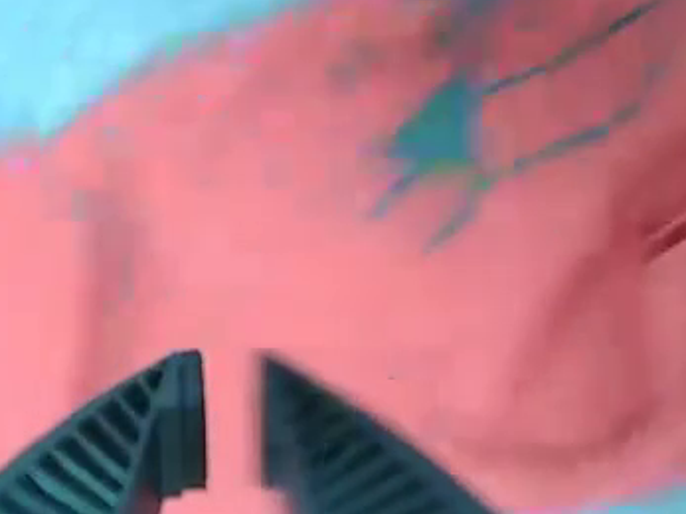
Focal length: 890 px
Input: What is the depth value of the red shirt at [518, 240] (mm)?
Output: Around 231 millimeters
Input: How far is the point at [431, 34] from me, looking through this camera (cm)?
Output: Around 23.0 centimeters
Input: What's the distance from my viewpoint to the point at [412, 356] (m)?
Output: Around 0.237 meters
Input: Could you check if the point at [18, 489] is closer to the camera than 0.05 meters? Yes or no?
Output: No
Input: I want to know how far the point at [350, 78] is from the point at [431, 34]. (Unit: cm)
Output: Around 2.3 centimeters
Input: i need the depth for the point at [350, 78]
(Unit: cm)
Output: Around 23.3 centimeters
